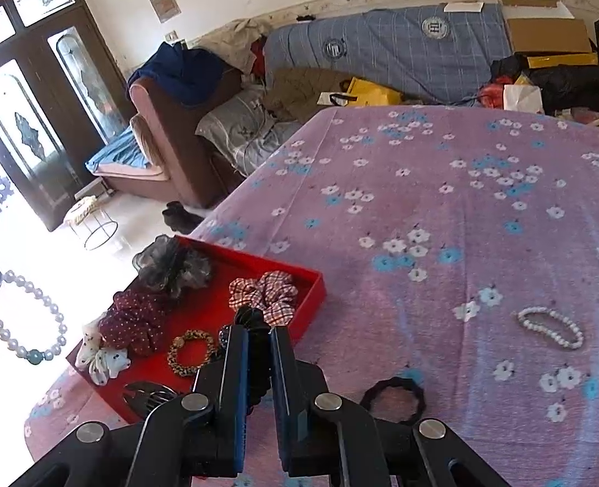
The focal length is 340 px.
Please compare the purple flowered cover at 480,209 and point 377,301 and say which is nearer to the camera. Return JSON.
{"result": "point 377,301"}
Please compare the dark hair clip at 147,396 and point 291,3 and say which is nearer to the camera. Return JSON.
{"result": "dark hair clip at 147,396"}
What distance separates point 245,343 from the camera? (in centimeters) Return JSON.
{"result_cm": 10.6}
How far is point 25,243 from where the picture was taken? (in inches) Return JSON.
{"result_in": 109.0}
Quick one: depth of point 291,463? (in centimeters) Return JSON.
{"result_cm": 6.5}
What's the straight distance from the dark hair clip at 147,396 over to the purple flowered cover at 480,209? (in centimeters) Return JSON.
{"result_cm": 44.1}
